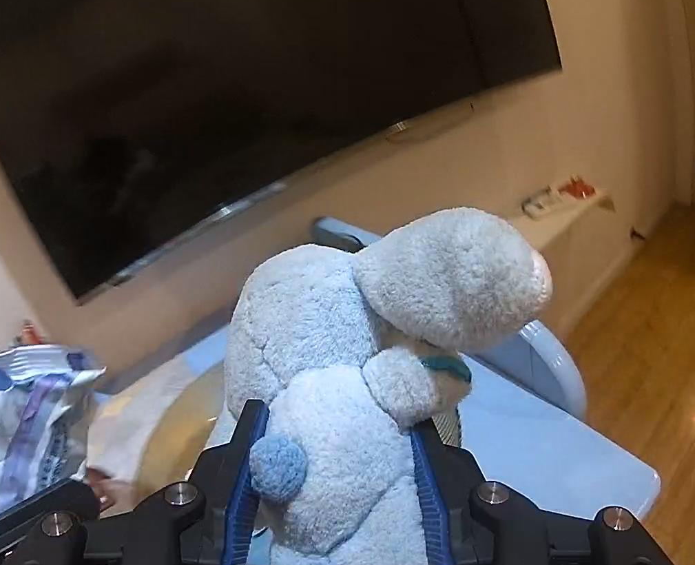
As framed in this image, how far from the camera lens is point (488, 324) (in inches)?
3.66

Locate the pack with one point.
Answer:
[1, 435]

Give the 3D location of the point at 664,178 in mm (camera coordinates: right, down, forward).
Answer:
(1531, -520, 1585)

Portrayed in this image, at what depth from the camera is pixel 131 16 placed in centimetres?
35.0

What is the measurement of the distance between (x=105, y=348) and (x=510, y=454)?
54.9 centimetres

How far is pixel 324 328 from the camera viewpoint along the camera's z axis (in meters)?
0.123

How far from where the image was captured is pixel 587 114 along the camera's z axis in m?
1.025

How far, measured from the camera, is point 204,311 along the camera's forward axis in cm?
62.3

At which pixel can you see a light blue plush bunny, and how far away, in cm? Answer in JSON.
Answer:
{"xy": [367, 366], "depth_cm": 11.5}

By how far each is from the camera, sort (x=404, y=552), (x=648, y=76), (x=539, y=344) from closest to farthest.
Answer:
(x=404, y=552)
(x=539, y=344)
(x=648, y=76)

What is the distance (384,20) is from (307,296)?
1.761ft

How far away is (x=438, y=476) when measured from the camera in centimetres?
9.3

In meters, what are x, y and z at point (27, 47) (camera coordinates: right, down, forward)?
(-0.331, -0.254, 0.299)

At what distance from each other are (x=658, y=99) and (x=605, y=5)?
653mm

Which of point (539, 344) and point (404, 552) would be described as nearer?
point (404, 552)

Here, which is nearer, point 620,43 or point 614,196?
point 620,43

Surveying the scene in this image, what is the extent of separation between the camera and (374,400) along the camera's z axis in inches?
4.35

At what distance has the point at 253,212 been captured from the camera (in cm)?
61.3

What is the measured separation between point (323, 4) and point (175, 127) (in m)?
0.246
